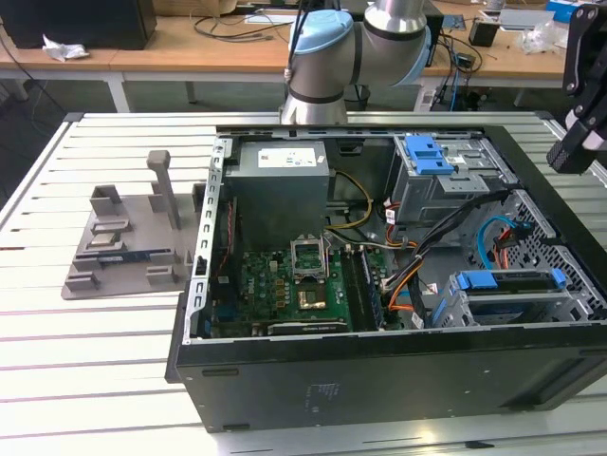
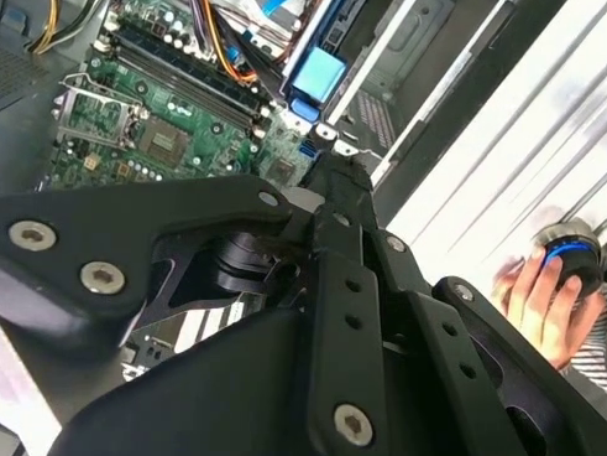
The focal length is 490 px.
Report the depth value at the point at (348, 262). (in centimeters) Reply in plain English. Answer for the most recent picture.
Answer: About 10.3 centimeters.
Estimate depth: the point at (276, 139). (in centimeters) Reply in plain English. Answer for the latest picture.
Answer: Roughly 45.4 centimeters.
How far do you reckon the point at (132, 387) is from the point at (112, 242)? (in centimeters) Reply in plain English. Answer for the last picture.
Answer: Approximately 2.5 centimeters.
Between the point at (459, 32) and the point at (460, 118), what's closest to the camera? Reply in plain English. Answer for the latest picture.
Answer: The point at (460, 118) is closest.
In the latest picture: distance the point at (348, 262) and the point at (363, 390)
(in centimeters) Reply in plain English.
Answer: It's about 3.5 centimeters.
